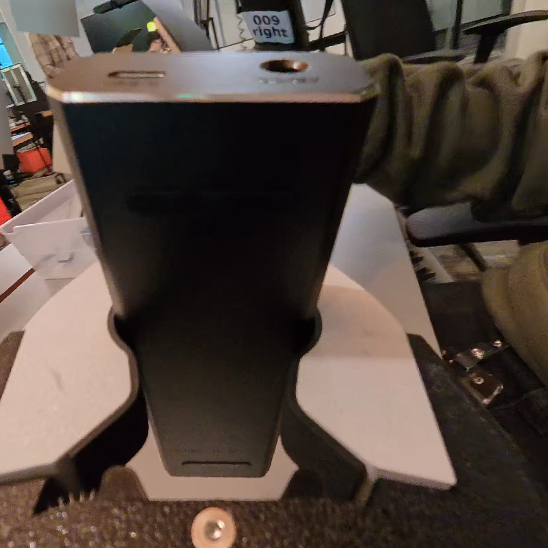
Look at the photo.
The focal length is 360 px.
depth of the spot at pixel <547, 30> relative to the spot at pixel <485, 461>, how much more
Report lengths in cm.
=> 353.7
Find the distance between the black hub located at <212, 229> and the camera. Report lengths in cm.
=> 6.7
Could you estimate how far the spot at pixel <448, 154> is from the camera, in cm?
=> 38.0
